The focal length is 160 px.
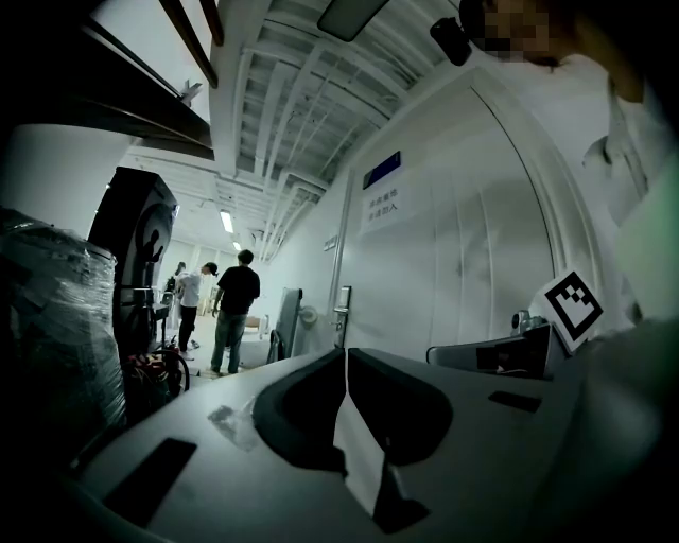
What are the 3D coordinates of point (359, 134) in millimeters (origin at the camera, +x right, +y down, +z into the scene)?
(155, -1319, 1257)

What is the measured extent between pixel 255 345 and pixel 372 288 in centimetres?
242.7

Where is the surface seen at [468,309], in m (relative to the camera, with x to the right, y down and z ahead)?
(0.323, 0.098, 0.345)

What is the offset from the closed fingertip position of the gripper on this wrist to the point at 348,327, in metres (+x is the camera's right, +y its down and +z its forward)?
(0.019, 0.220, 0.645)

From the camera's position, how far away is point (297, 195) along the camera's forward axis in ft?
6.25

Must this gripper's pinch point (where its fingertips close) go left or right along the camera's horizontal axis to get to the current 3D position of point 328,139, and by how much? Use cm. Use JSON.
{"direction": "left", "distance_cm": 15.5}

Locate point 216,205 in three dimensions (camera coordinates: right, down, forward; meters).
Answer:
(-2.366, -1.244, 2.431)

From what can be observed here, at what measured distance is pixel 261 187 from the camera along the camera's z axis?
182.2 centimetres

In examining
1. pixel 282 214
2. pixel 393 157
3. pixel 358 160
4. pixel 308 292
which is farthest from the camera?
pixel 282 214

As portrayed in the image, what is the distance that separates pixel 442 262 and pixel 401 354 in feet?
1.06

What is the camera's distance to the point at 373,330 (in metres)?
0.61

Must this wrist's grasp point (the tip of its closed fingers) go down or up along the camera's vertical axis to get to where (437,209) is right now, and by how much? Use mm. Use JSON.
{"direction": "up", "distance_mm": 263}

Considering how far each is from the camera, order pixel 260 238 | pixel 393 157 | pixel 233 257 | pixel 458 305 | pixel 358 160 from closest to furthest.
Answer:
pixel 458 305 → pixel 393 157 → pixel 358 160 → pixel 260 238 → pixel 233 257

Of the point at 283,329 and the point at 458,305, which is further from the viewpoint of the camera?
the point at 283,329

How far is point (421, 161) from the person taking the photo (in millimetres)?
563

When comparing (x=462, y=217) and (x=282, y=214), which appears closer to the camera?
(x=462, y=217)

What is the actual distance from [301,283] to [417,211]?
4.502 feet

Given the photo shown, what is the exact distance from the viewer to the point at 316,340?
1070mm

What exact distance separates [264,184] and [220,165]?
61.2 centimetres

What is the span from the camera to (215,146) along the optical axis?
1142mm

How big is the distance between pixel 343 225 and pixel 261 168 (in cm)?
129.8

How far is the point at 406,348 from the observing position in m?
0.47

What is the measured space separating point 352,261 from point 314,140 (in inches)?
56.65

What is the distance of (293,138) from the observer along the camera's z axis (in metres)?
1.35

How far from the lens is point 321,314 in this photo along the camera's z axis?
108.8 cm

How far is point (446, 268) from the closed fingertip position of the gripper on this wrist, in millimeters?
434
